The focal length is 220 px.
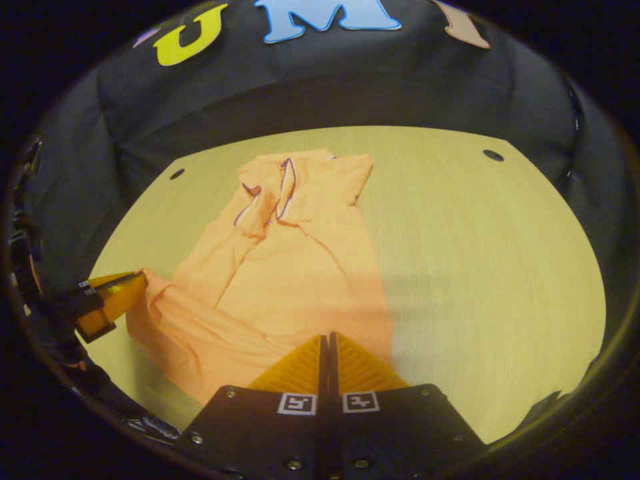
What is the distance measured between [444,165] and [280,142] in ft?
1.359

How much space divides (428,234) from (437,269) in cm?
5.5

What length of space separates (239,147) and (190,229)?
1.257 feet

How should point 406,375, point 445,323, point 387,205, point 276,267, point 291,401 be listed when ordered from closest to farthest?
point 291,401
point 406,375
point 445,323
point 276,267
point 387,205

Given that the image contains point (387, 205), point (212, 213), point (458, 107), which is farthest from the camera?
point (458, 107)

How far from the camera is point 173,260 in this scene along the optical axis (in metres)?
0.282

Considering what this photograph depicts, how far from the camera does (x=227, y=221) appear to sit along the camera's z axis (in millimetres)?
298

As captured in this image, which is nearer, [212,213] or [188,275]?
[188,275]

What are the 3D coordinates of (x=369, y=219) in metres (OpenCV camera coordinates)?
(0.065, -0.030, 0.273)

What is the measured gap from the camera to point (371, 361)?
0.096 metres

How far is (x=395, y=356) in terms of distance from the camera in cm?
15.6

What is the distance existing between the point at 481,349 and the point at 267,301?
230mm

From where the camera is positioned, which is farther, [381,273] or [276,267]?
[276,267]

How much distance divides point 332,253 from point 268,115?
0.542 m

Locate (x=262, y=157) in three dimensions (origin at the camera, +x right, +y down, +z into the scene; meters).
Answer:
(-0.130, -0.212, 0.437)

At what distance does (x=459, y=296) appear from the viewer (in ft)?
0.593

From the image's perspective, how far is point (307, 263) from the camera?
0.236m

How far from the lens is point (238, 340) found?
7.20 inches

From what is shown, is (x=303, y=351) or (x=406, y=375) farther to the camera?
(x=406, y=375)

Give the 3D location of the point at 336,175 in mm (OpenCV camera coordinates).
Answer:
(26, -118, 331)

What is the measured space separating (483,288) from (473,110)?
585mm

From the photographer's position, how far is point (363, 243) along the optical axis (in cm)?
24.0

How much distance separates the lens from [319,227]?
0.260 metres
